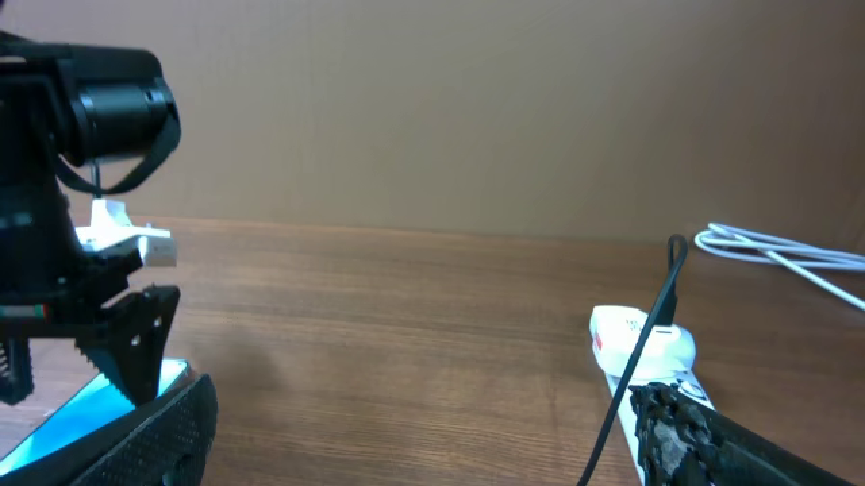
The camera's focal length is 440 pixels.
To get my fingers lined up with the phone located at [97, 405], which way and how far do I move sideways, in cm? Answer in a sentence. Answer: The off-center distance of the phone located at [97, 405] from the gripper centerline is 25 cm to the left.
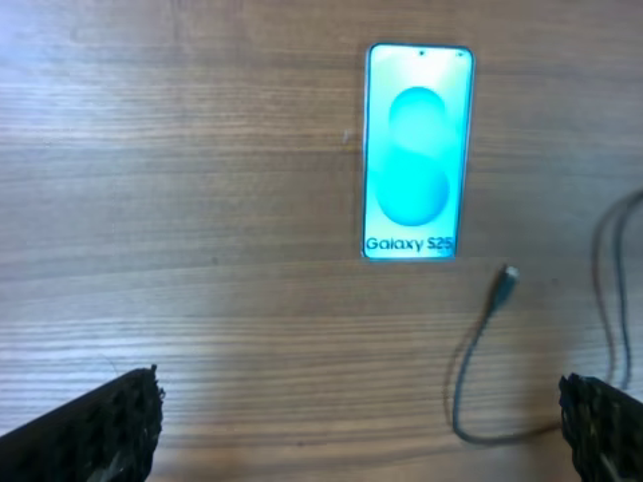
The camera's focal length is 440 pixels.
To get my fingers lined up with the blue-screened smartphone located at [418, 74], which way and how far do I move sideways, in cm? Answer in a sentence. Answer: The off-center distance of the blue-screened smartphone located at [418, 74] from the gripper centerline is 3 cm to the right.
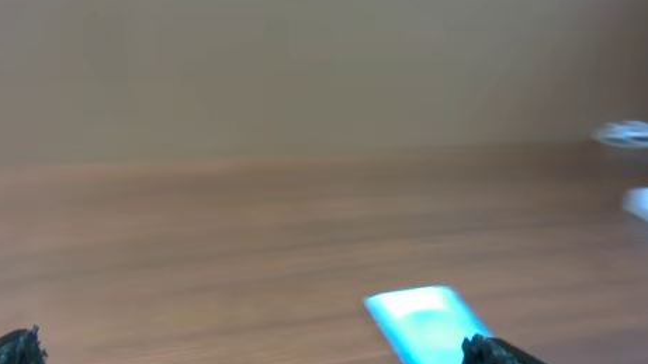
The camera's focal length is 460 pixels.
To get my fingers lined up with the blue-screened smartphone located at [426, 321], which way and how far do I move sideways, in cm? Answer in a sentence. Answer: The off-center distance of the blue-screened smartphone located at [426, 321] from the gripper centerline is 13 cm to the right.
